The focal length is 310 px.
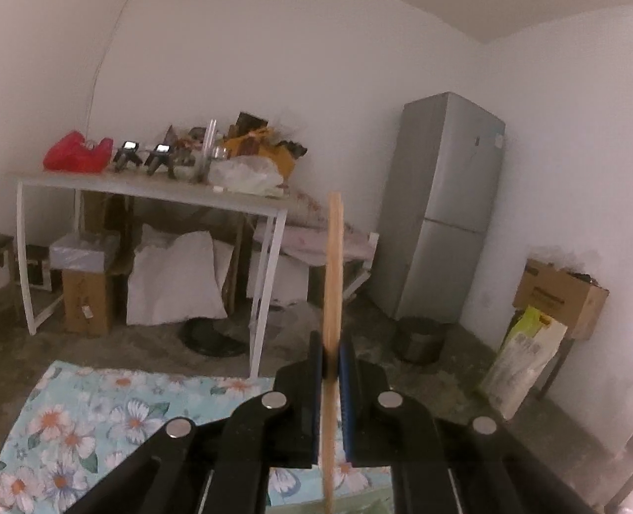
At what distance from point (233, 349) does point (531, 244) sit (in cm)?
183.6

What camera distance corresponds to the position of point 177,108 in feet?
5.910

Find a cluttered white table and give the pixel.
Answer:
(152,188)

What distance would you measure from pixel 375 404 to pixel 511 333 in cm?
151.9

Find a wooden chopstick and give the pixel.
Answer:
(334, 272)

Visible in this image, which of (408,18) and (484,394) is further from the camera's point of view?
(408,18)

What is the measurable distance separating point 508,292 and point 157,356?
6.731ft

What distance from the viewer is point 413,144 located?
6.536ft

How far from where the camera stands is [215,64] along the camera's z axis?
5.827 ft

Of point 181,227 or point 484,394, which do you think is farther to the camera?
point 181,227

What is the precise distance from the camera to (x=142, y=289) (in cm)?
123.4

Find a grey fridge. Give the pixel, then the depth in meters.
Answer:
[444, 208], 1.819 meters

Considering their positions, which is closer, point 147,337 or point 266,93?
point 147,337

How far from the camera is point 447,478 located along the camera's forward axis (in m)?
0.047

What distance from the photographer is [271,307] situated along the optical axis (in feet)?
5.530

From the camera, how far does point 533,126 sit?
158.6cm

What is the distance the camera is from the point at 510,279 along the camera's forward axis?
1728mm

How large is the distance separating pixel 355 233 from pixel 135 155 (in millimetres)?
1557

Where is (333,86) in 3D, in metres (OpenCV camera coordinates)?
(0.115, -1.269, 2.005)

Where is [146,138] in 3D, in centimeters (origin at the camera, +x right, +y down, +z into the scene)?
(-120.3, -85.0, 179.7)
